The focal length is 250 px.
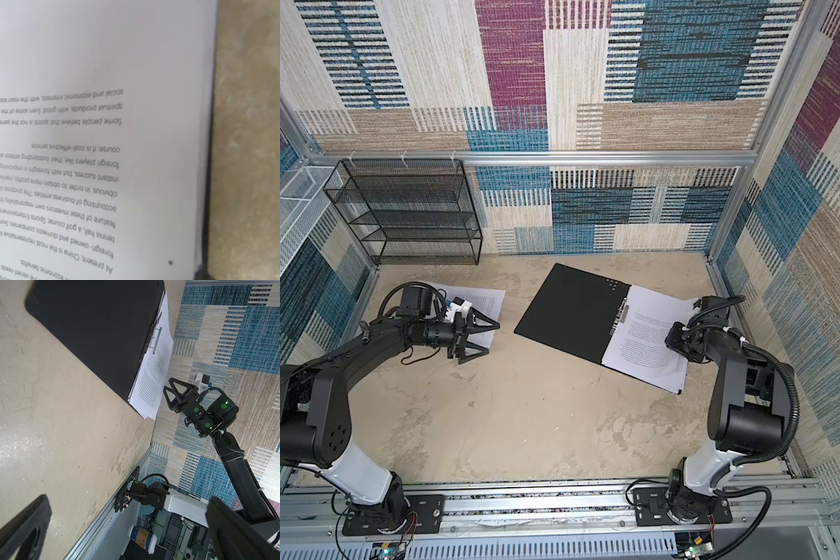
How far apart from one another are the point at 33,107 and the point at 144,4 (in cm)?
8.0

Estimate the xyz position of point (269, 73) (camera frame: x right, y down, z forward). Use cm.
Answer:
(5.5, -2.8, 13.5)

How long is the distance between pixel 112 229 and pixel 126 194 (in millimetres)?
20

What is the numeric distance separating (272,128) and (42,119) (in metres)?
0.11

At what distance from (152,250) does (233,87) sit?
0.09 m

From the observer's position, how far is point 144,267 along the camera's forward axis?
0.444 ft

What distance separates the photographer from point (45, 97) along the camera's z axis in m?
0.14

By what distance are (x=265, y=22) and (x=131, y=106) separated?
0.07 m

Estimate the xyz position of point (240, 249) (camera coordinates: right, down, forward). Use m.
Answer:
(0.045, 0.048, 0.134)

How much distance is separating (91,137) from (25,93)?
0.05m

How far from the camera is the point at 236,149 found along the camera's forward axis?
0.443 feet

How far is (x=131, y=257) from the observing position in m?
0.14

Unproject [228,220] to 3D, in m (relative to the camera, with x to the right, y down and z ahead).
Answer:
(0.039, 0.036, 0.135)

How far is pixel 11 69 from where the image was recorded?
14.3cm

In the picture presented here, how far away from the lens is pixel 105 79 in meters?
0.14

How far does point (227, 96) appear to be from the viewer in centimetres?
13.6

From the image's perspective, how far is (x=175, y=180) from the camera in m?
0.14

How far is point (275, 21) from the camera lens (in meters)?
0.14
